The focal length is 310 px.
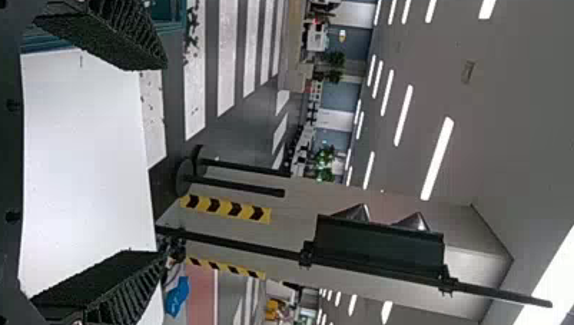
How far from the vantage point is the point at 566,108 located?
2096mm

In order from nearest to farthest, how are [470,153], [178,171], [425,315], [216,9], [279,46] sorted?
[178,171], [216,9], [470,153], [425,315], [279,46]

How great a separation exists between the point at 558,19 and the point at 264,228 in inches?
109.64

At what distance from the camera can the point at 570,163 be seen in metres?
1.982

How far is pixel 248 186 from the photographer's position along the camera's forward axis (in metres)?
2.498

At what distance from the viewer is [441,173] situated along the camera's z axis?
395.7 centimetres

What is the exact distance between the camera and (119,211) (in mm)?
610

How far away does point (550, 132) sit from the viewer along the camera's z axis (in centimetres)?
219.6

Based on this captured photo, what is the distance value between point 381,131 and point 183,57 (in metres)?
6.856

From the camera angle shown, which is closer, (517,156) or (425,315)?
(517,156)

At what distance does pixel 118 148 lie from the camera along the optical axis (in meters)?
0.576

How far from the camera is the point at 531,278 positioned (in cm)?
215.2

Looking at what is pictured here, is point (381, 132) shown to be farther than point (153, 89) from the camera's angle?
Yes

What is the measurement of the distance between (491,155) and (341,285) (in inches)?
72.52

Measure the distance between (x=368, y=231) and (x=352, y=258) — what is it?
0.583 ft

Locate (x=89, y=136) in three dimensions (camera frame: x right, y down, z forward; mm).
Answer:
(-324, -42, 502)

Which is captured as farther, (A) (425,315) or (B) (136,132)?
(A) (425,315)

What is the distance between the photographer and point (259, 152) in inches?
230.32

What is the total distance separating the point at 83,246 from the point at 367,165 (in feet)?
30.216

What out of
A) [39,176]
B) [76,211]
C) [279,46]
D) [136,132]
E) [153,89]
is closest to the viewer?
[39,176]

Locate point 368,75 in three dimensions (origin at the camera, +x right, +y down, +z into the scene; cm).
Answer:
(324.7, -348.6, 1236.4)

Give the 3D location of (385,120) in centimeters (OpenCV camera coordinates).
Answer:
(253.9, -107.1, 800.6)

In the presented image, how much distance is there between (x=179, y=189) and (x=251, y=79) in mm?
2304
